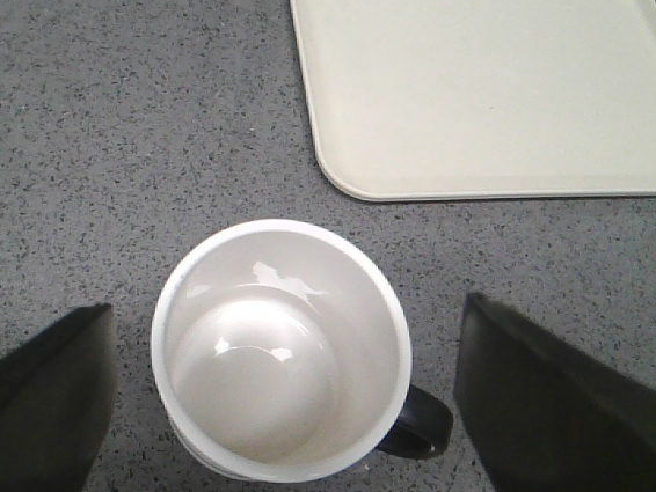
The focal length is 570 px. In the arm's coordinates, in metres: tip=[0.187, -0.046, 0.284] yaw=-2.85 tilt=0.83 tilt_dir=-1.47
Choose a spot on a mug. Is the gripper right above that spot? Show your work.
Mug: pixel (279, 352)
Spot straight below the gripper: (202, 435)
Error right in the image ≈ 0.036 m
Error up in the image ≈ 0.040 m
Image right, in the arm's axes = (cos(yaw), sin(yaw)) = (cos(-2.85), sin(-2.85)) = (-0.958, -0.287)
Image up, in the arm's axes = (-sin(yaw), cos(yaw)) = (0.287, -0.958)
Move = error right × image right + error up × image up = 0.036 × (-0.958, -0.287) + 0.040 × (0.287, -0.958) = (-0.023, -0.049) m
New position = tip + move = (0.187, -0.046) + (-0.023, -0.049) = (0.164, -0.095) m
Distance to move = √((-0.023)² + (-0.049)²) = 0.054 m
Lined up (within 0.02 m)? 0.054 ≥ 0.02, so no
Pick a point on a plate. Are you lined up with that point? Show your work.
Plate: pixel (473, 73)
Spot straight below the gripper: (202, 435)
Error right in the image ≈ 0.170 m
Error up in the image ≈ 0.244 m
Image right, in the arm's axes = (cos(yaw), sin(yaw)) = (cos(-2.85), sin(-2.85)) = (-0.958, -0.287)
Image up, in the arm's axes = (-sin(yaw), cos(yaw)) = (0.287, -0.958)
Move = error right × image right + error up × image up = 0.170 × (-0.958, -0.287) + 0.244 × (0.287, -0.958) = (-0.093, -0.283) m
New position = tip + move = (0.187, -0.046) + (-0.093, -0.283) = (0.094, -0.329) m
Distance to move = √((-0.093)² + (-0.283)²) = 0.298 m
Lined up (within 0.02 m)? 0.298 ≥ 0.02, so no
